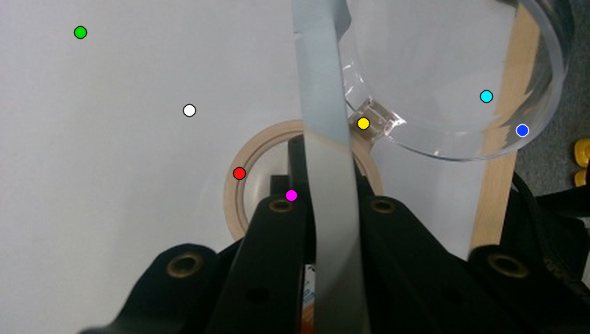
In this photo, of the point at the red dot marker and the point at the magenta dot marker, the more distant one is the point at the red dot marker.
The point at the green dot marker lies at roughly 253mm from the camera.
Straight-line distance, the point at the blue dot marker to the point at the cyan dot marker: 198mm.
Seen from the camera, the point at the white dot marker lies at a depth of 248mm.
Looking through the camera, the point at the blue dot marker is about 95mm away.
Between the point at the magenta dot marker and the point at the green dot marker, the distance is 274mm.
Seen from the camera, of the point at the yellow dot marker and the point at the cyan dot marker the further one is the point at the cyan dot marker.
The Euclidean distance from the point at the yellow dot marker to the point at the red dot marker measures 65mm.
